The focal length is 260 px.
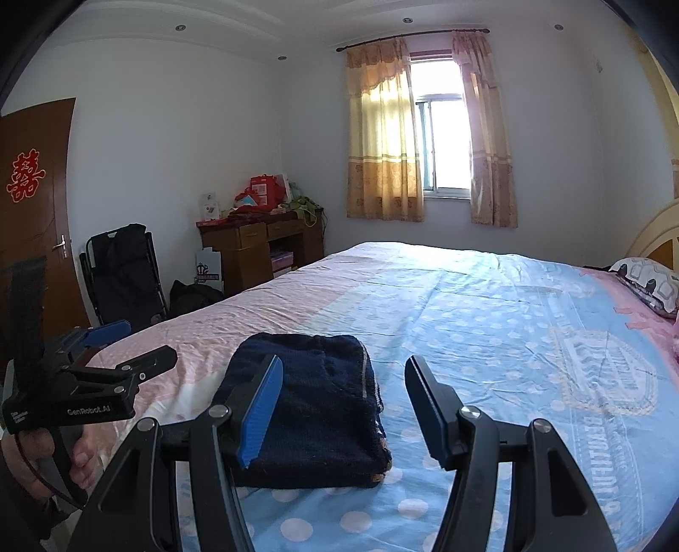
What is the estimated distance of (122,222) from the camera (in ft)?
4.430

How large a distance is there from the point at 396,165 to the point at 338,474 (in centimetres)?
236.5

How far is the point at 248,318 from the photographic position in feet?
2.104

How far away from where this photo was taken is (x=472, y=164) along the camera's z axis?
1739mm

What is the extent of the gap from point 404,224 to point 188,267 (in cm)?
195.5

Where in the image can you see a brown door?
[34, 204]

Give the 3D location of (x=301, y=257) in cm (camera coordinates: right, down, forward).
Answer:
(-38.4, -33.8, 250.4)

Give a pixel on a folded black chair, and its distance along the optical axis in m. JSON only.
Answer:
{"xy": [123, 271], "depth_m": 1.325}

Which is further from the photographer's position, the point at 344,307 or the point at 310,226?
the point at 310,226

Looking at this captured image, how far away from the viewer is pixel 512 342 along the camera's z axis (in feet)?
1.545

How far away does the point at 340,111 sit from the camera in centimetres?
223.0

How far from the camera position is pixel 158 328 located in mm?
576

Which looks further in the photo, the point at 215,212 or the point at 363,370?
the point at 215,212

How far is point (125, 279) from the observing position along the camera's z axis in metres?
1.343

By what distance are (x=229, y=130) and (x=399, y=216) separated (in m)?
1.856

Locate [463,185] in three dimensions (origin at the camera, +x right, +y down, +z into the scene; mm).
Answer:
(1072, -931, 1965)

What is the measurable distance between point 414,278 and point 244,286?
1.434 meters

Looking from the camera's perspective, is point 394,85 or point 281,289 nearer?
point 281,289

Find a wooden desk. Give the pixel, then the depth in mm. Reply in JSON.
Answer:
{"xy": [263, 246], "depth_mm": 2016}

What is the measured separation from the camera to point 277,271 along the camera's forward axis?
225.6 centimetres
